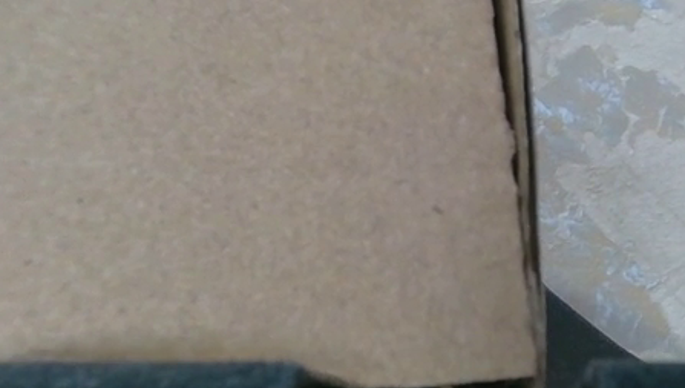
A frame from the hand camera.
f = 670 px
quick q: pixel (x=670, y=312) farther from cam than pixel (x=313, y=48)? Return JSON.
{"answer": true}
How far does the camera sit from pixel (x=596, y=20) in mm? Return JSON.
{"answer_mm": 255}
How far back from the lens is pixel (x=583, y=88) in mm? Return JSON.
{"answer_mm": 244}
